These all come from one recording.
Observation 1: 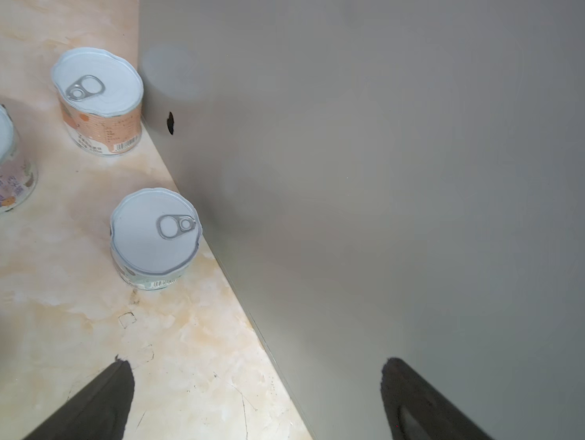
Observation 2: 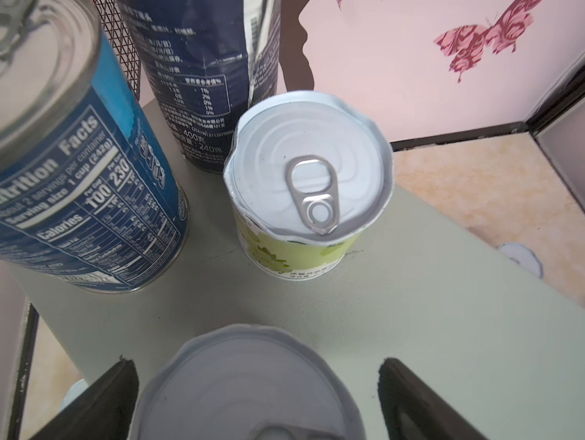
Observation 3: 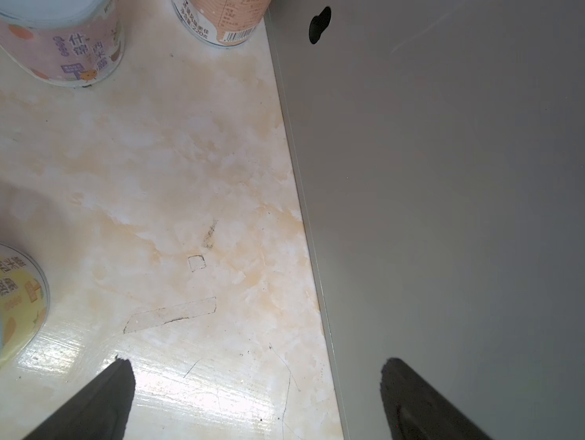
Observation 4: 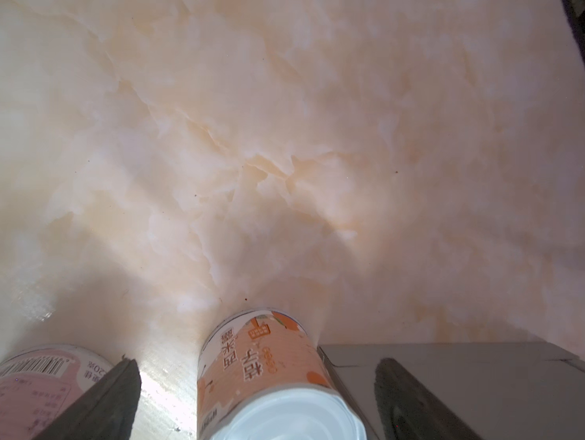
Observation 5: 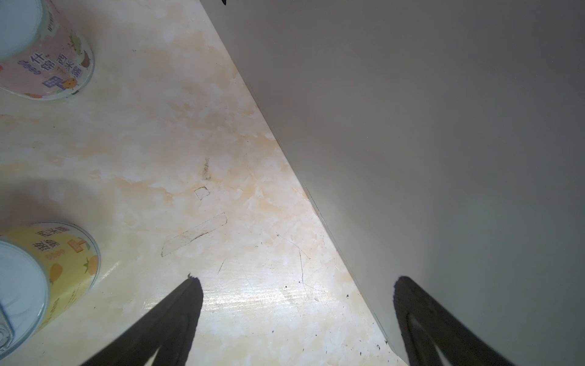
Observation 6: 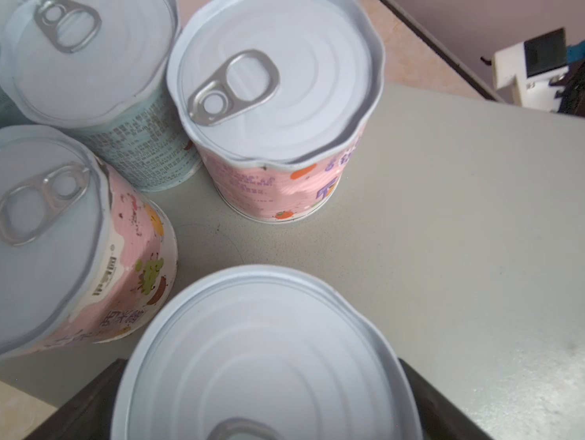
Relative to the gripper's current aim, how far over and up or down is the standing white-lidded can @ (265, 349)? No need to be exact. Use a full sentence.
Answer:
You point straight at the standing white-lidded can @ (265, 349) after moving 4 millimetres to the right and 26 millimetres up.
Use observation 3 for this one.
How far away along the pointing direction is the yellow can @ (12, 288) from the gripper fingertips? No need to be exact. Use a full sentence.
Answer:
Measured along the approach axis, the fingertips are short of the yellow can @ (12, 288) by 48 millimetres.
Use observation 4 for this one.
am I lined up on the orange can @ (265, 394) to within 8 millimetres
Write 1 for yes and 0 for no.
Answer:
0
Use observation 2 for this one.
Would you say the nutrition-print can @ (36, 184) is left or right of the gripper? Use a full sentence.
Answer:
To bring the tool in line with the nutrition-print can @ (36, 184), nudge it left.
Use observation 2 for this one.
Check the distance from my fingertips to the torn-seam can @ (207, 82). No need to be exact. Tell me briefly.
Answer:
Distance from the fingertips to the torn-seam can @ (207, 82): 116 millimetres.
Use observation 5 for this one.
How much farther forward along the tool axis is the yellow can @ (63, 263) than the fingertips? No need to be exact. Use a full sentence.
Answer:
Ignoring sideways offset, the yellow can @ (63, 263) is ahead of the fingertips along the tool axis by 46 millimetres.
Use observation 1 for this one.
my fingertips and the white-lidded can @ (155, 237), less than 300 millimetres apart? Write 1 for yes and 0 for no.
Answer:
1
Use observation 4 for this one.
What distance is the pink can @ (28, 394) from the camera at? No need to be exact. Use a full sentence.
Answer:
In camera coordinates, the pink can @ (28, 394) has a depth of 114 millimetres.
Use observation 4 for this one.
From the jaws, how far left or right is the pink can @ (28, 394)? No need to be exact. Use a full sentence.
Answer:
With respect to the gripper tips, the lateral displacement of the pink can @ (28, 394) is 97 millimetres to the left.
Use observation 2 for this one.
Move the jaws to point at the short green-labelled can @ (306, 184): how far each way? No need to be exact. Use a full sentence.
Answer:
The planar move that aligns the end effector with the short green-labelled can @ (306, 184) is 24 millimetres to the right and 51 millimetres up.
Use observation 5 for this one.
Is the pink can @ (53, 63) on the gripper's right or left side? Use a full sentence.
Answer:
To center on the pink can @ (53, 63), the arm must translate left.
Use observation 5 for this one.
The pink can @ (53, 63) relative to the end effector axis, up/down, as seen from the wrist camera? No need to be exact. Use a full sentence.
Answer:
In the gripper frame, the vertical correction needed to align with the pink can @ (53, 63) is 88 millimetres up.
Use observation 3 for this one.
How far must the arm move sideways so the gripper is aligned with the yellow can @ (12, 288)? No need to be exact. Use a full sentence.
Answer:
The left-right offset of the yellow can @ (12, 288) with respect to the end effector is 124 millimetres to the left.
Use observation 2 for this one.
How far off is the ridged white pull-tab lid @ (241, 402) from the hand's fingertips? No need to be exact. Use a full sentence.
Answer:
The ridged white pull-tab lid @ (241, 402) lies roughly 11 millimetres from the fingertips.
